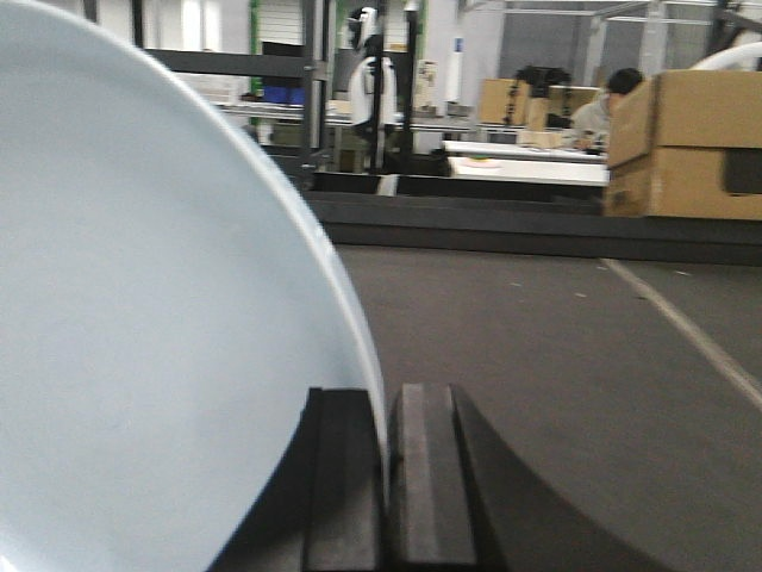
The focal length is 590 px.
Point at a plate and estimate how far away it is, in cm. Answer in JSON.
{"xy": [179, 300], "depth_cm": 14.9}
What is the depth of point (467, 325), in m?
0.805
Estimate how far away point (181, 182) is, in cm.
13.8
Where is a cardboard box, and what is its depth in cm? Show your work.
Location: (686, 134)
Opposite edges: (682, 70), (682, 216)
Apparent span = 216 - 70 = 146 px
Actual span ~ 26.1 cm
Depth = focal length * actual span / apparent span = 590 * 26.1 / 146 = 105.5 cm
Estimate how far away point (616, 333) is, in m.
0.798
